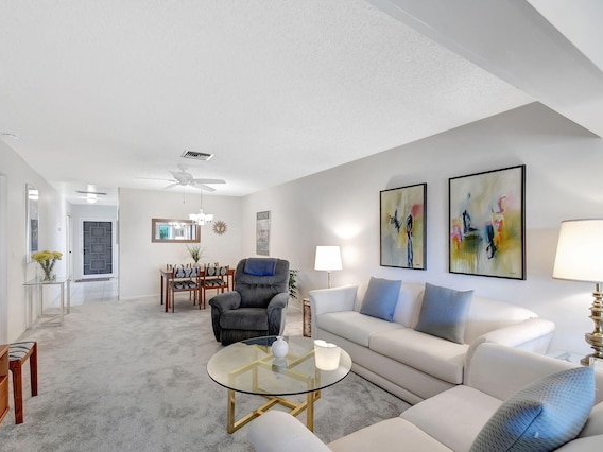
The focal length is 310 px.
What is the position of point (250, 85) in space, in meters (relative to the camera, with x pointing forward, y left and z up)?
(2.19, 0.36, 0.98)

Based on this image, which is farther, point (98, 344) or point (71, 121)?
point (98, 344)

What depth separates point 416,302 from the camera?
306 cm

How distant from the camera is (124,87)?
86.6 inches

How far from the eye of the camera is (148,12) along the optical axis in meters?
1.47

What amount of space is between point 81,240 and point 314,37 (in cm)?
1069

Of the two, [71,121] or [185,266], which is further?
[185,266]

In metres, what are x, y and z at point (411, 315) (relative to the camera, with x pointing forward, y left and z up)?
(3.06, -1.08, -0.88)

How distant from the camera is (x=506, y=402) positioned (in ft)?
3.47

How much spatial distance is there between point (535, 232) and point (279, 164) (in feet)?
10.3

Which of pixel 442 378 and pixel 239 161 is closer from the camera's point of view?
pixel 442 378

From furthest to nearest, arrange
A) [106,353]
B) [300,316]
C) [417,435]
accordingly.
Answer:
1. [300,316]
2. [106,353]
3. [417,435]

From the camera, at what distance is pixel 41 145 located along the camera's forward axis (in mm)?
3624

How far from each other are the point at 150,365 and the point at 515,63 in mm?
3730

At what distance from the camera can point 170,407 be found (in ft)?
7.76

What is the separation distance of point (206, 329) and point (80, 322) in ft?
6.87

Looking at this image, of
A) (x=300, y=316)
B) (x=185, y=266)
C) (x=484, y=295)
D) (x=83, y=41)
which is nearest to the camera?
(x=83, y=41)

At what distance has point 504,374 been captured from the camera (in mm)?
1716

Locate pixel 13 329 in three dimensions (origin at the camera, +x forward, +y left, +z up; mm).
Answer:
(3857, 3555, -1276)

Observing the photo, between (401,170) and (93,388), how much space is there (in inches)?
146

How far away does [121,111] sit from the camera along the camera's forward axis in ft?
8.60

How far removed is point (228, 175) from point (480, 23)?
4498 millimetres

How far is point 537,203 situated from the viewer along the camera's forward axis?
247 centimetres
